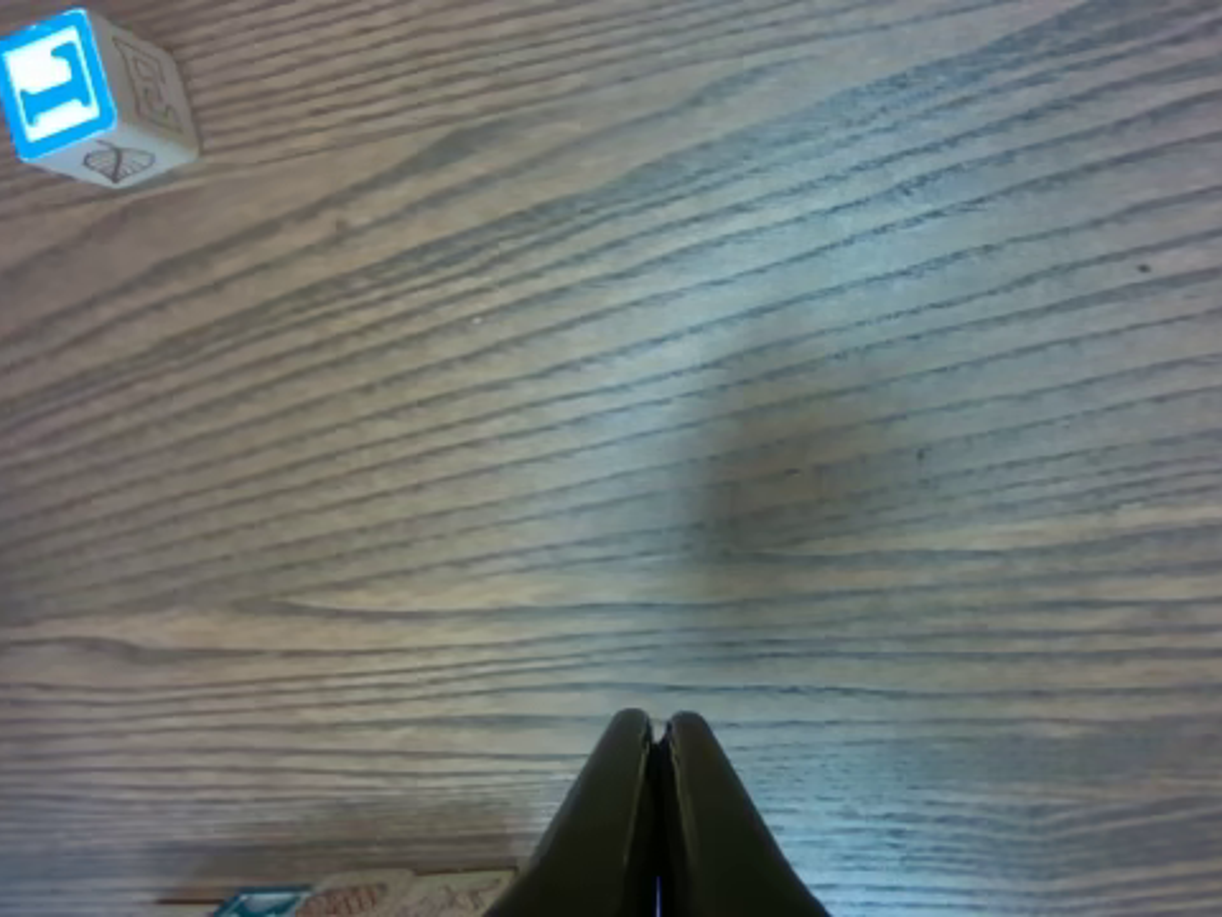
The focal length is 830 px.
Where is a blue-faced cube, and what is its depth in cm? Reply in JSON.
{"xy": [87, 80], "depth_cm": 20.0}
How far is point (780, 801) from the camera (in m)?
0.217
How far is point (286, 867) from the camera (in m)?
0.244
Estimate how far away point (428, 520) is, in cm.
22.6
